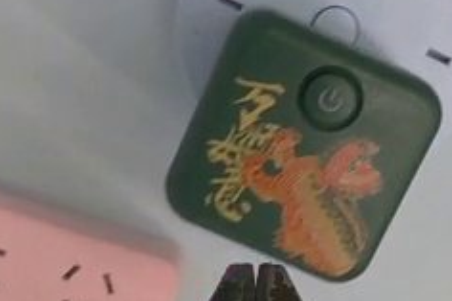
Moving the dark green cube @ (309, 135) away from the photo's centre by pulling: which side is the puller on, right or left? Right.
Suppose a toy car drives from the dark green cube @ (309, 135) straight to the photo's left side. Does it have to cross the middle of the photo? Yes.
